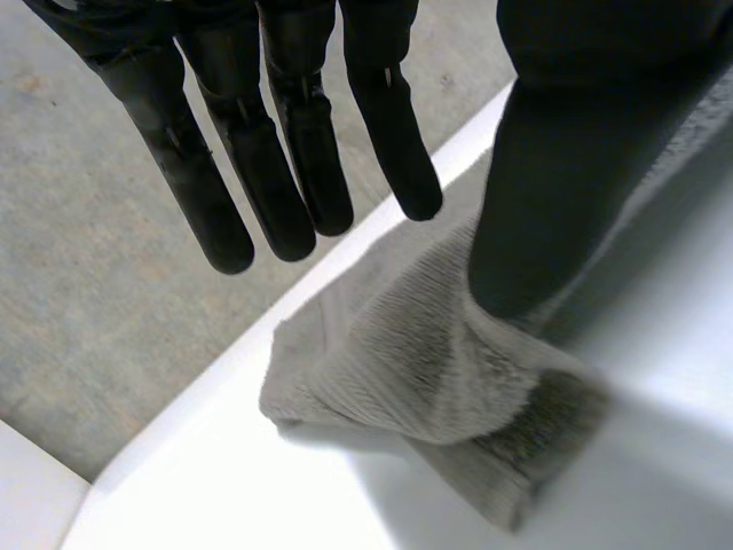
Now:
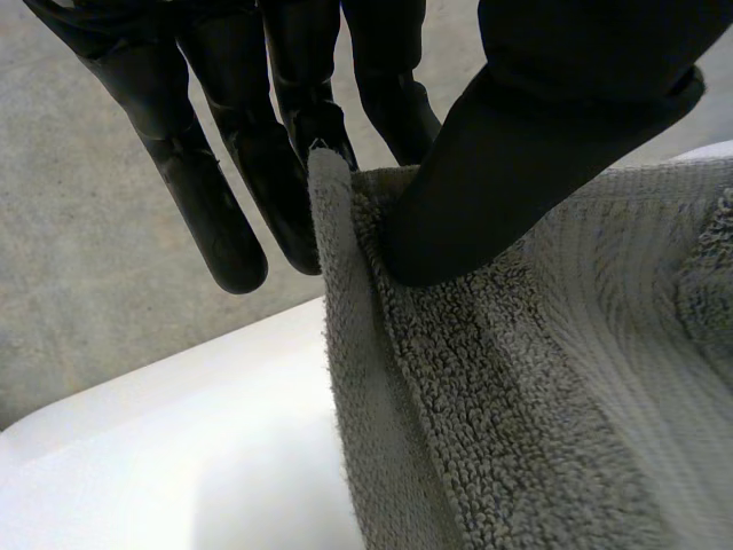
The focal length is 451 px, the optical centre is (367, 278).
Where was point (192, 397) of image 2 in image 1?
[221, 394]
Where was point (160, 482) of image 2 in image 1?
[204, 466]
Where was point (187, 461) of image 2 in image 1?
[221, 442]
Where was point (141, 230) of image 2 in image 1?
[129, 276]
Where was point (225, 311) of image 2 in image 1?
[232, 316]
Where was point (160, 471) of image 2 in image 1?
[203, 458]
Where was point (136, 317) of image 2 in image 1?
[159, 351]
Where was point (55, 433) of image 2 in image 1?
[128, 468]
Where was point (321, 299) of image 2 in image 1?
[310, 272]
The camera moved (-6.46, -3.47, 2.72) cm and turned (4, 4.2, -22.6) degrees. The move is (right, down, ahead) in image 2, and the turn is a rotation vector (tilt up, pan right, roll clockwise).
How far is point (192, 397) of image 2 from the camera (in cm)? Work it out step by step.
In image 1: (221, 394)
Lens distortion: small
Without the rotation = (221, 394) rotated by (-4, -4.2, 22.6) degrees = (140, 356)
Parallax in x = 140 - 192 = -52 px
Pixels from centre = 140 - 367 = -227 px
Depth = (focal length × move right - pixels from centre × move ahead) / parallax = (451 × (-6.46) - (-227) × 2.72) / (-52) = (-2913.46 - (-617.44)) / (-52) = -2296.02 / (-52) = 44.2 cm
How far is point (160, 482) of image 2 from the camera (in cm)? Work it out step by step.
In image 1: (204, 466)
Lens distortion: small
Without the rotation = (204, 466) rotated by (-4, -4.2, 22.6) degrees = (90, 421)
Parallax in x = 90 - 160 = -70 px
Pixels from centre = 90 - 367 = -277 px
Depth = (focal length × move right - pixels from centre × move ahead) / parallax = (451 × (-6.46) - (-277) × 2.72) / (-70) = (-2913.46 - (-753.44)) / (-70) = -2160.02 / (-70) = 30.9 cm
